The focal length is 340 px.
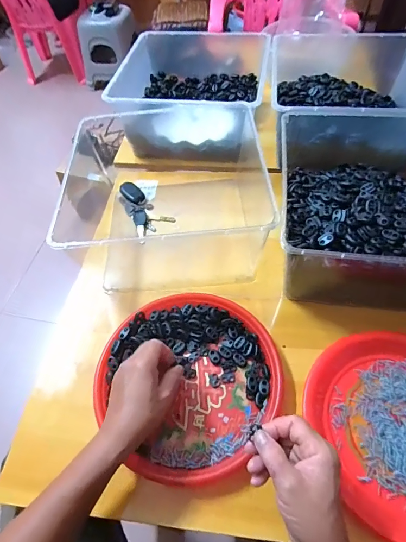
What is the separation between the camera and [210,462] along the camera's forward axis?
39.5 centimetres

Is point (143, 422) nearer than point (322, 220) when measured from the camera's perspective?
Yes

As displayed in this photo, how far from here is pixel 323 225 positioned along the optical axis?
453mm

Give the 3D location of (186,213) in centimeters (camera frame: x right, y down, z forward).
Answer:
(-3.0, -11.0, 64.6)

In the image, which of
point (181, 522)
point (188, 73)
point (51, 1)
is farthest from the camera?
point (51, 1)

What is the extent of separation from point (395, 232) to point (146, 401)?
1.160ft

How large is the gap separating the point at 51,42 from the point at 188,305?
2140mm

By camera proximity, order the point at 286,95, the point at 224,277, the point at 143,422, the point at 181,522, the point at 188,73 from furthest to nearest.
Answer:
the point at 188,73 → the point at 286,95 → the point at 224,277 → the point at 181,522 → the point at 143,422

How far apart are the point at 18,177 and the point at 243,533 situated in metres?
2.191

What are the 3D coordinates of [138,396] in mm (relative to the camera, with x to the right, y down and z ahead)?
(-67, 130, 353)

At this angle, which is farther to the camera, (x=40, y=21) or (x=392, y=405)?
(x=40, y=21)

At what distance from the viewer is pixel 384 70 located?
2.642ft

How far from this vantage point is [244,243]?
55.9cm

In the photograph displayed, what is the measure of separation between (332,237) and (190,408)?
11.21 inches

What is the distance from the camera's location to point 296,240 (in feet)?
1.470

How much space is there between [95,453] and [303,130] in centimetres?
65.3

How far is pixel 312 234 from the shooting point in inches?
17.59

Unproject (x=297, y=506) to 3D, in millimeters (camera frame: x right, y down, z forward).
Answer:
(79, 196, 282)

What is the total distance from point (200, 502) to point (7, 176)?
2.139 m

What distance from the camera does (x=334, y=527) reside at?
0.277 meters

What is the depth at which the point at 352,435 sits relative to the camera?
1.346 ft

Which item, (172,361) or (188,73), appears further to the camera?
(188,73)

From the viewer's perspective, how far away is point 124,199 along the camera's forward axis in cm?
66.2
